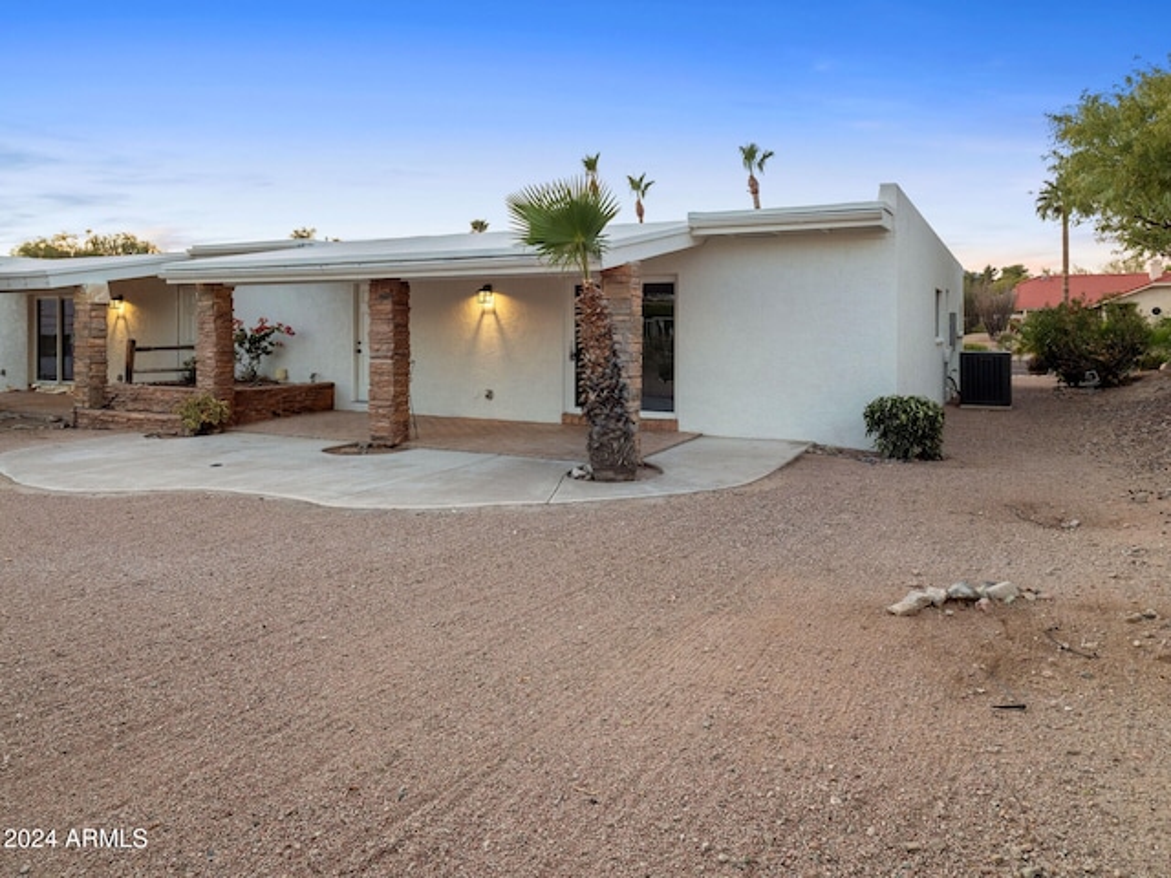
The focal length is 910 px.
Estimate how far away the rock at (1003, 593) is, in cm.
545.3
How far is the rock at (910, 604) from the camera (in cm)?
531.1
